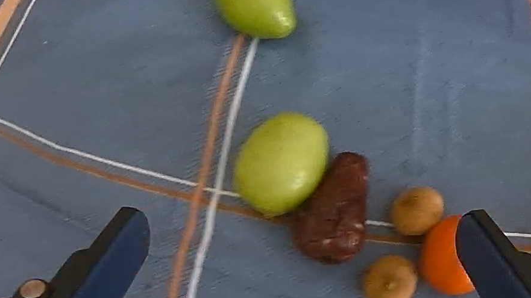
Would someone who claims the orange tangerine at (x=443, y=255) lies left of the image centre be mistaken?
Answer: yes
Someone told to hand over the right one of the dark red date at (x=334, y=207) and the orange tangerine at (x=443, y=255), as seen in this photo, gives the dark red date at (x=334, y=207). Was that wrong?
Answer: yes
